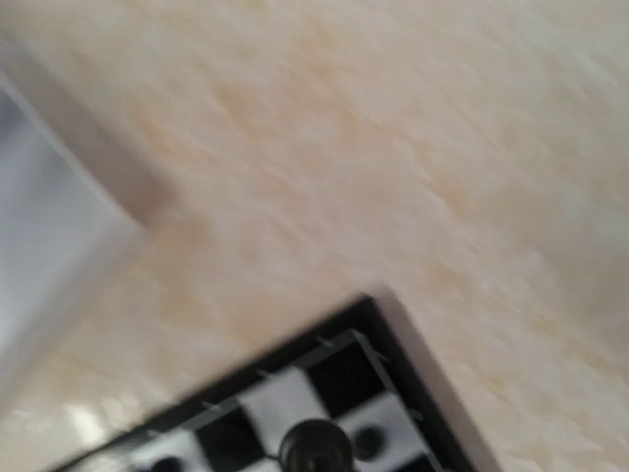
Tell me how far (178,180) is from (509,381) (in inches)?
8.42

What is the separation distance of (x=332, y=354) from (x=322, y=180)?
98 millimetres

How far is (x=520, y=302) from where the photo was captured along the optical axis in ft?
0.795

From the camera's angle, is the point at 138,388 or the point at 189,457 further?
the point at 138,388

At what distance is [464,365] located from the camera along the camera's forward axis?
0.781 feet

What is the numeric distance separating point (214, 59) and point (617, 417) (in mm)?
313

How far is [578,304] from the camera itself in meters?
0.237

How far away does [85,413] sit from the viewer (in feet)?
0.849

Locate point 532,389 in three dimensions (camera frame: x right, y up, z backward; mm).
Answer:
(110, -76, -229)

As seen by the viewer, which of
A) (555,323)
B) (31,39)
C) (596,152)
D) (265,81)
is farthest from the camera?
(31,39)

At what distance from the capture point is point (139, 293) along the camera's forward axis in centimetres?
27.5

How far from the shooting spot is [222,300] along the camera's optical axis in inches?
10.48

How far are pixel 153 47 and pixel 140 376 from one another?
0.218 meters

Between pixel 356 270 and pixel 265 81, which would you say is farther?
pixel 265 81

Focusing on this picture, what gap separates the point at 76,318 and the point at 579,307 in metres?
0.278

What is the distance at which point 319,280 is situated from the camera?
26.1cm

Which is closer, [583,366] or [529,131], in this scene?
[583,366]

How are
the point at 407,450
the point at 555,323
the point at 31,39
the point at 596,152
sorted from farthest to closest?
the point at 31,39 > the point at 596,152 > the point at 555,323 > the point at 407,450

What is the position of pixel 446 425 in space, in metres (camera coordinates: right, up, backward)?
(0.063, -0.086, -0.217)

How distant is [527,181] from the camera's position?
260mm

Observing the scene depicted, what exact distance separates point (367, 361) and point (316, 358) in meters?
0.024

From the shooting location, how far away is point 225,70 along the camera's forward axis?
0.311m

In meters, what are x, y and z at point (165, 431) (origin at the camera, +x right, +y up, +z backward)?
(-0.071, -0.096, -0.233)
